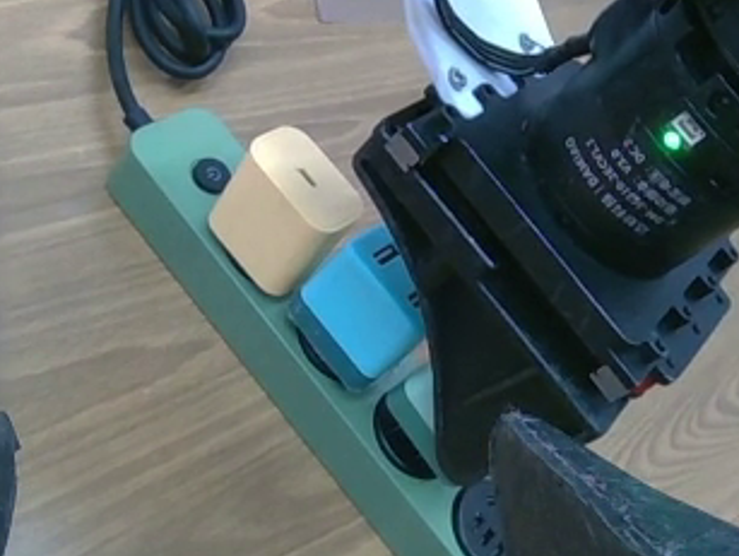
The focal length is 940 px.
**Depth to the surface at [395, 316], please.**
~308 mm

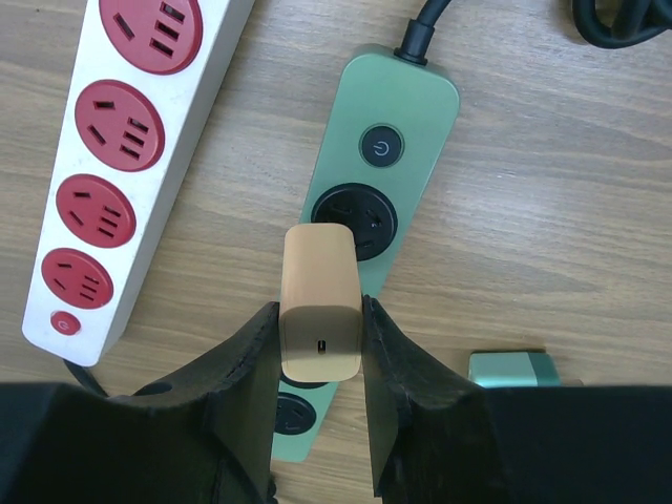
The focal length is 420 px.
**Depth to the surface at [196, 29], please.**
~144 mm

